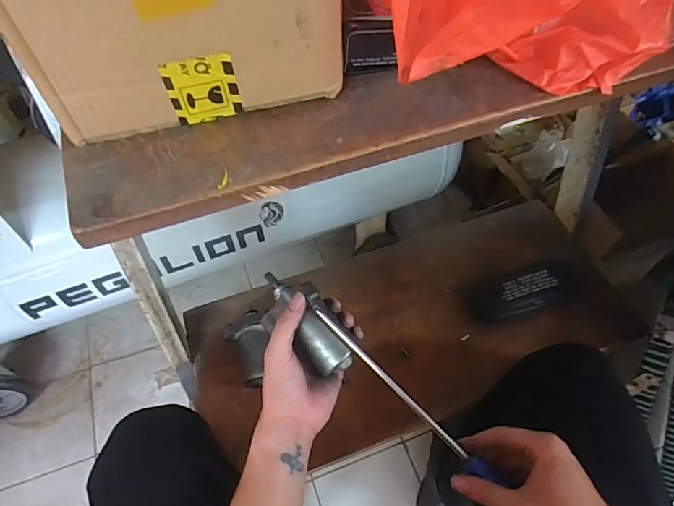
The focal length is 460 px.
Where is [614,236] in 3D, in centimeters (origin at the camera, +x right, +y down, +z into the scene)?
(50.4, -3.0, 83.0)

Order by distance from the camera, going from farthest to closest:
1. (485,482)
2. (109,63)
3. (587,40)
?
(485,482) → (587,40) → (109,63)

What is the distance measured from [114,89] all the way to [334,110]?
150 mm

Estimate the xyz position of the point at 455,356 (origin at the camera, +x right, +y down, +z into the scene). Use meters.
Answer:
(0.163, 0.143, 0.629)

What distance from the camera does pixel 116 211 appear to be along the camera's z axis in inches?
11.65

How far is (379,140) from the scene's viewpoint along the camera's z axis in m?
0.327

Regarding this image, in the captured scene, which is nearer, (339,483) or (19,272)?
(19,272)

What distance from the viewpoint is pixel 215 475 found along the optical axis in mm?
442

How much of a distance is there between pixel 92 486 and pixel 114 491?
0.093 feet

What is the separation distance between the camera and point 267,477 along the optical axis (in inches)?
15.42

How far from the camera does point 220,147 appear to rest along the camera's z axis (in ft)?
1.060

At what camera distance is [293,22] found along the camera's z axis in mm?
292

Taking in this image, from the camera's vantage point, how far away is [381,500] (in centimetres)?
87.7

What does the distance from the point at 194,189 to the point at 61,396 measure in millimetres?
908

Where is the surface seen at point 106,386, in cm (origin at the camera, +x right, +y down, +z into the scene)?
(-49.9, 28.9, 99.0)

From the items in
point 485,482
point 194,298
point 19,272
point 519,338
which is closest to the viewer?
point 485,482

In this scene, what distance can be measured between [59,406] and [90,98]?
0.894 meters

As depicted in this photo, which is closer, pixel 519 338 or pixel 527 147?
pixel 519 338

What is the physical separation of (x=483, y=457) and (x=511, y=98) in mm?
307

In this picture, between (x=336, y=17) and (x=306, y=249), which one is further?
(x=306, y=249)

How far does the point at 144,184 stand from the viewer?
305 millimetres

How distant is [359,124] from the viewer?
1.109 feet

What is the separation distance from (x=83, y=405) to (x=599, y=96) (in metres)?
1.054
